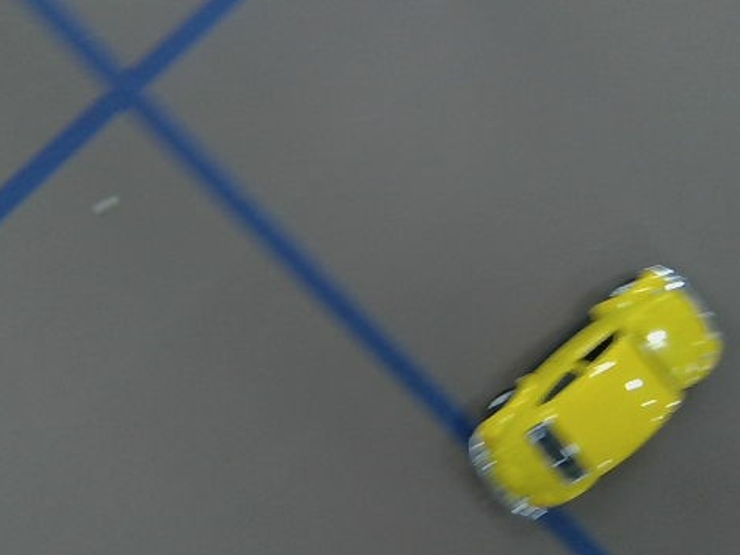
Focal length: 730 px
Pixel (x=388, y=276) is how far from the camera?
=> 29.7 cm.
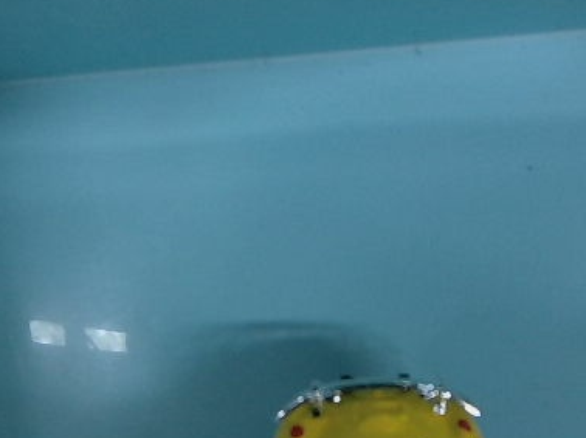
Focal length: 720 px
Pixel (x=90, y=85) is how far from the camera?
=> 19.2 cm.
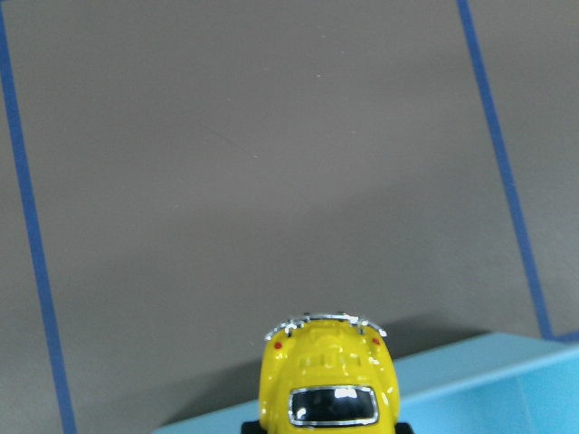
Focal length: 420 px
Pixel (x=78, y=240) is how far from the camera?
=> 34.0 cm.
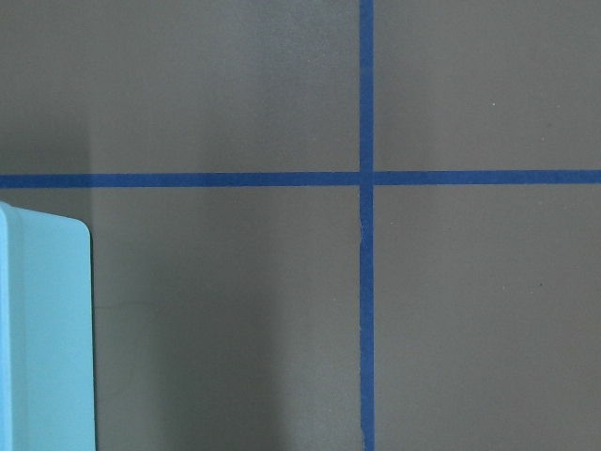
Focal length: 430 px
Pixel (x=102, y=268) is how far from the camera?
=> 32.1 cm.
